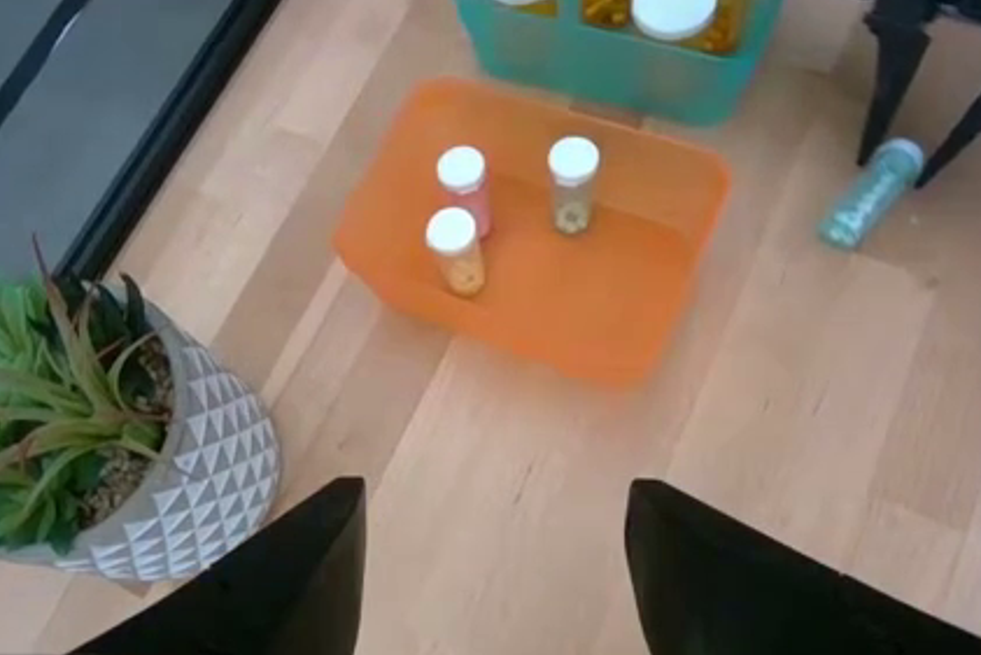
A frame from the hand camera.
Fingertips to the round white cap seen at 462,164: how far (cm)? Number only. 33.9
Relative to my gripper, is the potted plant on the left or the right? left
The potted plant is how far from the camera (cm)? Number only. 29.7
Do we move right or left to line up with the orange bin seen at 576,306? right
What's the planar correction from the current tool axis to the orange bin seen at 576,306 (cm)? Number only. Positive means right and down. (7.7, 4.8)
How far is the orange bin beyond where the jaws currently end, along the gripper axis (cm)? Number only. 33.9
